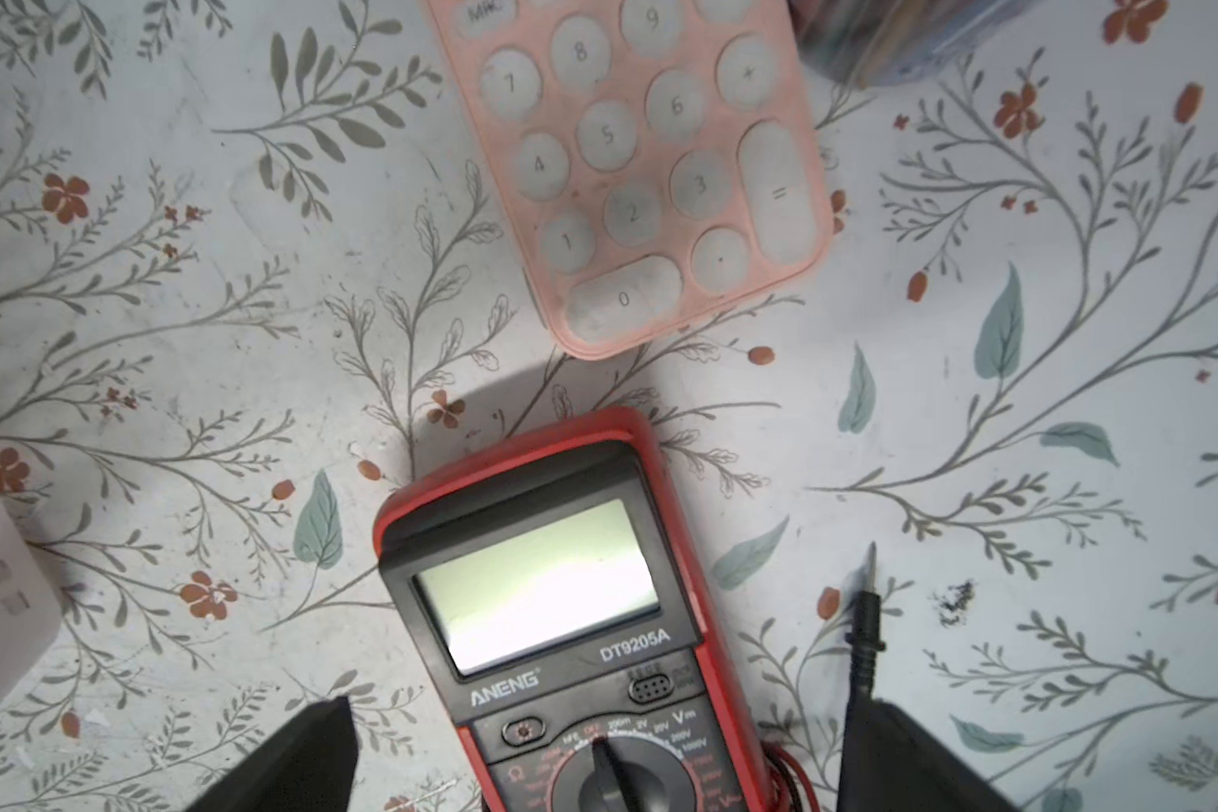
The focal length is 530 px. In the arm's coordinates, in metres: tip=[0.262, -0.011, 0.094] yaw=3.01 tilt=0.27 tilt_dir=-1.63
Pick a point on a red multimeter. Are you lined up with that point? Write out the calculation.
Red multimeter: at (535, 587)
Where the gripper would land: (614, 588)
Offset right in the image ≈ -0.021 m
Offset up in the image ≈ -0.001 m
Image right, in the arm's axes = (cos(yaw), sin(yaw)) = (cos(3.01), sin(3.01)) = (-0.991, 0.131)
Image up, in the arm's axes = (-sin(yaw), cos(yaw)) = (-0.131, -0.991)
Move = offset right × image right + offset up × image up = -0.021 × (-0.991, 0.131) + (-0.001) × (-0.131, -0.991) = (0.021, -0.002) m
New position = tip + move = (0.262, -0.011) + (0.021, -0.002) = (0.283, -0.013) m
Length of the move = √(0.021² + (-0.002)²) = 0.021 m
Lined up (within 0.02 m)? 0.021 ≥ 0.02, so no
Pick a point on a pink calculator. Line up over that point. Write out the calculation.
Pink calculator: at (651, 153)
Where the gripper would land: (614, 588)
Offset right in the image ≈ 0.010 m
Offset up in the image ≈ 0.110 m
Image right, in the arm's axes = (cos(yaw), sin(yaw)) = (cos(3.01), sin(3.01)) = (-0.991, 0.131)
Image up, in the arm's axes = (-sin(yaw), cos(yaw)) = (-0.131, -0.991)
Move = offset right × image right + offset up × image up = 0.010 × (-0.991, 0.131) + 0.110 × (-0.131, -0.991) = (-0.024, -0.108) m
New position = tip + move = (0.262, -0.011) + (-0.024, -0.108) = (0.238, -0.119) m
Length of the move = √((-0.024)² + (-0.108)²) = 0.111 m
Already lined up (within 0.02 m)? 0.111 ≥ 0.02, so no
